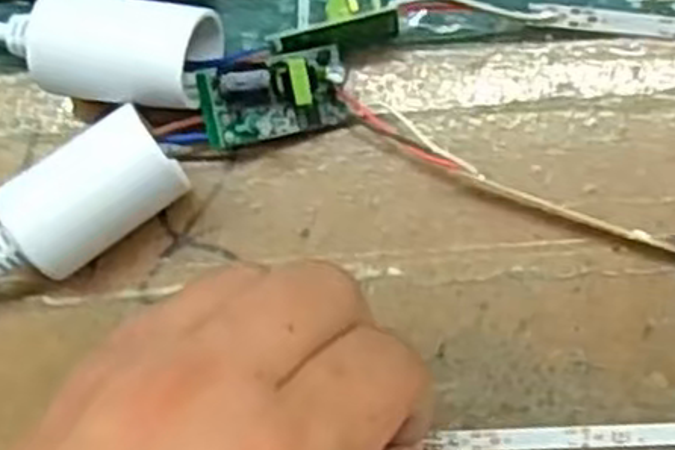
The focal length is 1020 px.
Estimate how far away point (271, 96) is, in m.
0.264
